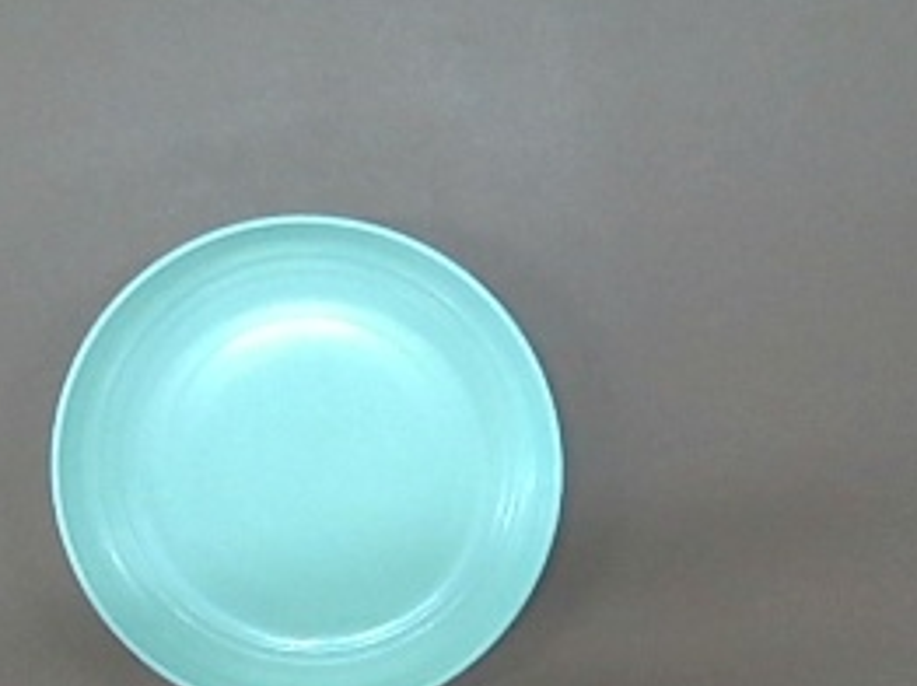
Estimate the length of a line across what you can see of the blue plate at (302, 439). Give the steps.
Real size ≈ 19.8 cm
Edge pixels: (54, 467), (561, 467)
Size in pixels = 561 - 54 = 507 px
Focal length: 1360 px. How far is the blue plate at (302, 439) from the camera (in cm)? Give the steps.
Distance from the camera = focal length × real size / size in pixels = 1360 × 19.8 / 507 = 53.1 cm
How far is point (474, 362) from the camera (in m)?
0.533
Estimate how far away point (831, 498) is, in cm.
55.1
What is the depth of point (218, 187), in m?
0.534
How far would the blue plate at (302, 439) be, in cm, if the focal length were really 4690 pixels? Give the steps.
Distance from the camera = focal length × real size / size in pixels = 4690 × 19.8 / 507 = 183.2 cm
